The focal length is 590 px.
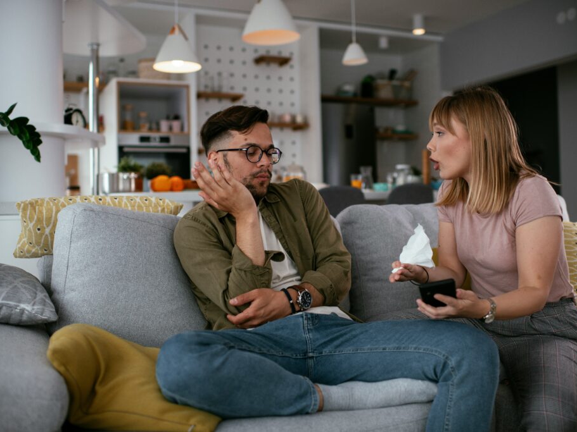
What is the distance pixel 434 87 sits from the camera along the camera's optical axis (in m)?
7.71

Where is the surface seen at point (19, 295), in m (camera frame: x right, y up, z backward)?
(-0.69, -0.21, -1.51)

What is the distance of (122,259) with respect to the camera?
5.57 feet

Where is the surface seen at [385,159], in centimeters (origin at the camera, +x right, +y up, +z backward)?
(135, 80, -819)

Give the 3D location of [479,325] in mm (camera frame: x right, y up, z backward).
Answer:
(556, -318, -1701)

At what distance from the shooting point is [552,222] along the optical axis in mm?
1503

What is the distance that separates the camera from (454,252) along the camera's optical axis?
1.77 meters

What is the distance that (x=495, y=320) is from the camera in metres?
1.64

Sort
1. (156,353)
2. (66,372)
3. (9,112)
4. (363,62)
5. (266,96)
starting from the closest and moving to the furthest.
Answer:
(66,372), (156,353), (9,112), (363,62), (266,96)

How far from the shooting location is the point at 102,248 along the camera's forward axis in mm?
1685

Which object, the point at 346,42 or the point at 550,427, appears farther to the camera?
the point at 346,42

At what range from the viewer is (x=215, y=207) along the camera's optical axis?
179cm

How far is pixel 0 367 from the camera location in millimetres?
1180

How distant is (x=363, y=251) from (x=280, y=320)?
70 centimetres

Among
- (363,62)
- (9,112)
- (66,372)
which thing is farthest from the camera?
(363,62)

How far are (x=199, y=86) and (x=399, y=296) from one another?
506 centimetres

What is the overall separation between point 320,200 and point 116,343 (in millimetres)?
858

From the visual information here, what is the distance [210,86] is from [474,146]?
17.7 ft

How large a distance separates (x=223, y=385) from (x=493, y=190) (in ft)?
2.91

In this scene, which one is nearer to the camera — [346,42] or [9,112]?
[9,112]

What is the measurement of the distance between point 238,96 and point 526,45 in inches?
127

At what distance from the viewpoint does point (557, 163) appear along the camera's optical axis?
735 centimetres

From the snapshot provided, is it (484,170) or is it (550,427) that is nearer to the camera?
(550,427)
